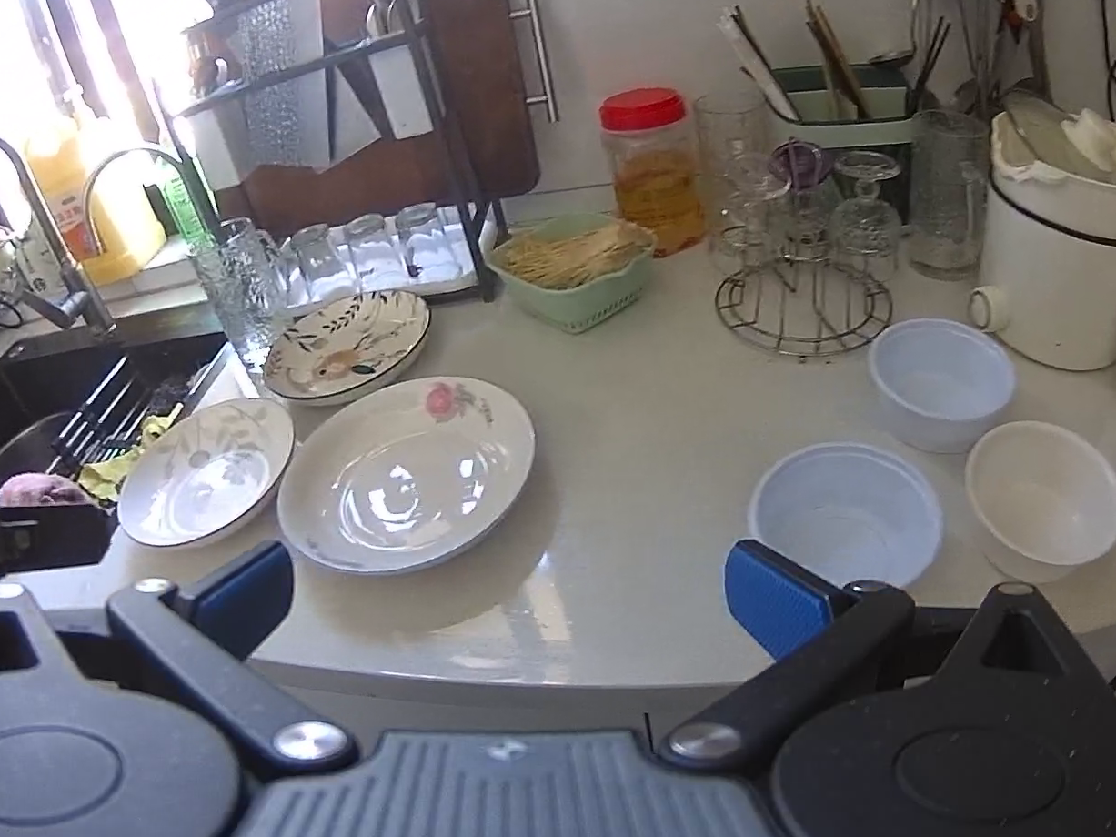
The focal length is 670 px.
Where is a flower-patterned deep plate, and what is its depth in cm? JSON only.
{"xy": [347, 347], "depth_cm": 68.9}
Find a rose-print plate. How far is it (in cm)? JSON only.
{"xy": [409, 474], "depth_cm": 51.8}
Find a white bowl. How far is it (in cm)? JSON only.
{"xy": [1043, 497], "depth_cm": 34.4}
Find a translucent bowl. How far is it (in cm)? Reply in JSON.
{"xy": [846, 515], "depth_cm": 39.2}
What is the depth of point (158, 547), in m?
0.493
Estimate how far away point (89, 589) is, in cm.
48.9
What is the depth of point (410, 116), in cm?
60.2
